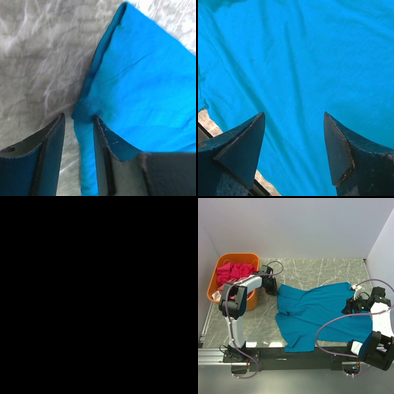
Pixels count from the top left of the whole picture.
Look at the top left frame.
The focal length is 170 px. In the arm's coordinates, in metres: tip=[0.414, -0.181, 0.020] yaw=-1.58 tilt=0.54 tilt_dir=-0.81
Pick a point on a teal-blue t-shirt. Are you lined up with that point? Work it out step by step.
Teal-blue t-shirt: pixel (147, 88)
Where the gripper would land: (76, 115)
Gap right in the picture ≈ 0.072 m
Gap up in the picture ≈ 0.016 m
Picture right, in the arm's axes = (cos(yaw), sin(yaw)) = (cos(-1.58), sin(-1.58)) = (-0.009, -1.000)
Picture up, in the arm's axes = (-sin(yaw), cos(yaw)) = (1.000, -0.009)
Move = gap right × picture right + gap up × picture up = 0.072 × (-0.009, -1.000) + 0.016 × (1.000, -0.009) = (0.015, -0.072) m
Goal = tip + move = (0.414, -0.181) + (0.015, -0.072) = (0.429, -0.253) m
Length of the move = √(0.015² + (-0.072)²) = 0.074 m
Lined up (within 0.02 m)? 0.074 ≥ 0.02, so no
